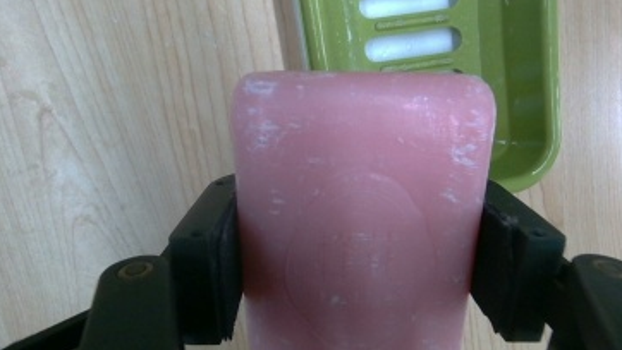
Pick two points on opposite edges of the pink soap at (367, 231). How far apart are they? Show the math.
Physical size: about 4.3 cm
Opposite edges: (241, 230), (475, 233)
Apparent size = sqrt((475 - 241)^2 + (233 - 230)^2) = 234 px
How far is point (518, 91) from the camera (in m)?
0.150
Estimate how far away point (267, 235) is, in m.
0.069
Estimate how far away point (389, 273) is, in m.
0.068
